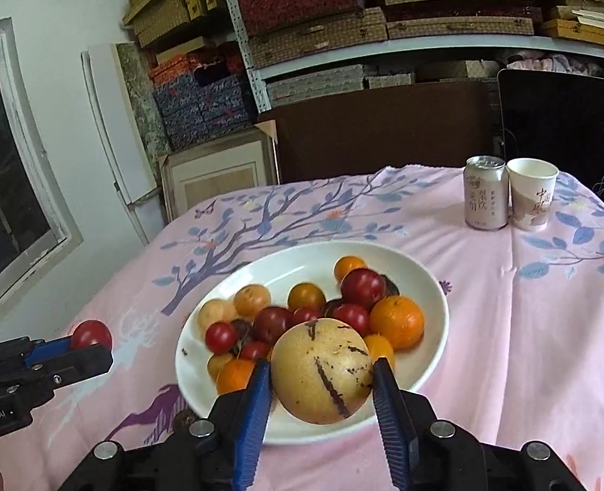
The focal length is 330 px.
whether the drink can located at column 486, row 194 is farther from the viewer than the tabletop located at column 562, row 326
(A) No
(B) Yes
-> B
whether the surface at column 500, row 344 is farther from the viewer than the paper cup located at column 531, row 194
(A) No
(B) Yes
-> A
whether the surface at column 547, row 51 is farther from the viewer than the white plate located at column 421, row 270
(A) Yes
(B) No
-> A
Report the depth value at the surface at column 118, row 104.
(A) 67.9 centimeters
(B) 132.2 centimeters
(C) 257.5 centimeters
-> B
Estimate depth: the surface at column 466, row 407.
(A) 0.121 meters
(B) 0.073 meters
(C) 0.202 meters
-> C
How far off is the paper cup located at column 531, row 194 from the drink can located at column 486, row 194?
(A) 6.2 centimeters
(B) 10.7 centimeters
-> A
